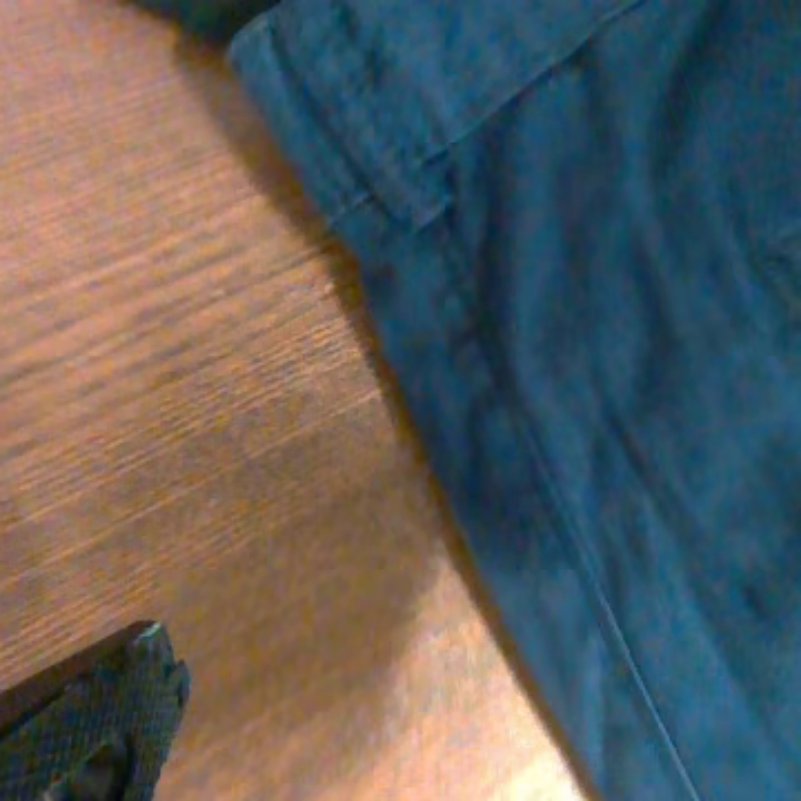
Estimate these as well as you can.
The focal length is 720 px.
how much left or right till im lined up with the navy garment at (790, 248)
Roughly is fine. Tell me briefly.
Answer:
5 cm to the right or so.
In the end effector's frame, where vertically is the navy garment at (790, 248) compared with the gripper's line of pointing? Roughly is fine. Tell me briefly.
Answer:
4 cm up in the wrist view.
how much further does the gripper need to advance to be level with the navy garment at (790, 248)
Roughly is fine. Tell me briefly.
Answer:
That'd be 7 cm.
